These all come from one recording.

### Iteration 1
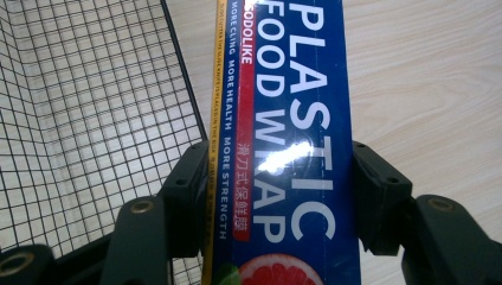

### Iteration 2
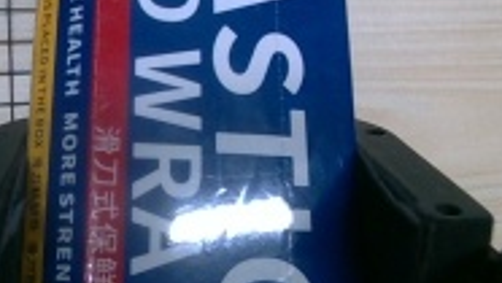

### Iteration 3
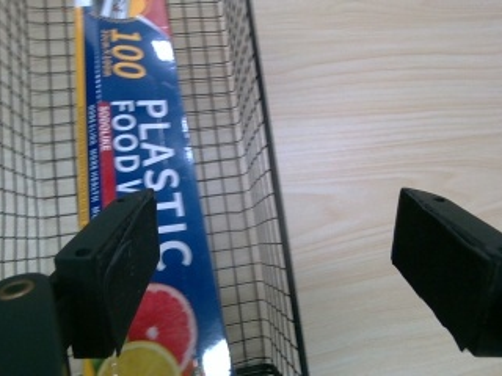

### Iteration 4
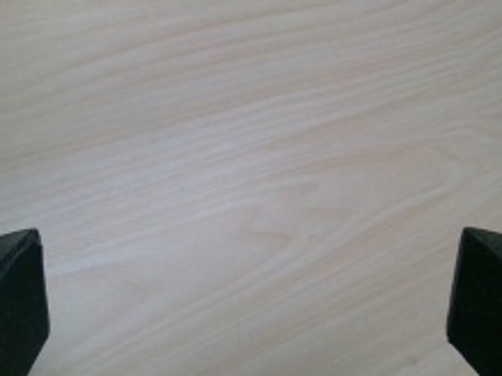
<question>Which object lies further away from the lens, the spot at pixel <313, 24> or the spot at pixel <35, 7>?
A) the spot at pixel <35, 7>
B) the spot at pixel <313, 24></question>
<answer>B</answer>
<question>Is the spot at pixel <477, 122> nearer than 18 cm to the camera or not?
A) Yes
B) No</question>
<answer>B</answer>
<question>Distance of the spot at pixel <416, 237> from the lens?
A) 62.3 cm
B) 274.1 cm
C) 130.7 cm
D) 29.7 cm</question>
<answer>D</answer>
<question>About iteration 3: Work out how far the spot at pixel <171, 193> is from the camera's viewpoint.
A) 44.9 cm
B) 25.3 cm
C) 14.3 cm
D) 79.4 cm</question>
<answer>C</answer>
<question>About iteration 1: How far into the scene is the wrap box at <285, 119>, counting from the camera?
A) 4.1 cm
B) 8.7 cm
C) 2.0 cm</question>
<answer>B</answer>
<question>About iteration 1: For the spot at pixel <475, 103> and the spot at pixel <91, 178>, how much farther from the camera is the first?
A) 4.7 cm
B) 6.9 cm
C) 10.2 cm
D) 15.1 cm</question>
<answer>A</answer>
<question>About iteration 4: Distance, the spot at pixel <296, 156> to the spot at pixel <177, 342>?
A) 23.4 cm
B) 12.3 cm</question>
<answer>B</answer>
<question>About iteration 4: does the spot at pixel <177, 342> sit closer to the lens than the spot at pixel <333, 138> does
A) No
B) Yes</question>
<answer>B</answer>
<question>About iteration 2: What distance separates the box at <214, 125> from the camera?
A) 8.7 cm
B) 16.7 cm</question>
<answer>A</answer>
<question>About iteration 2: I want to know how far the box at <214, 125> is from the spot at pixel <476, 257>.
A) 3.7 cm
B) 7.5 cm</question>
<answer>A</answer>
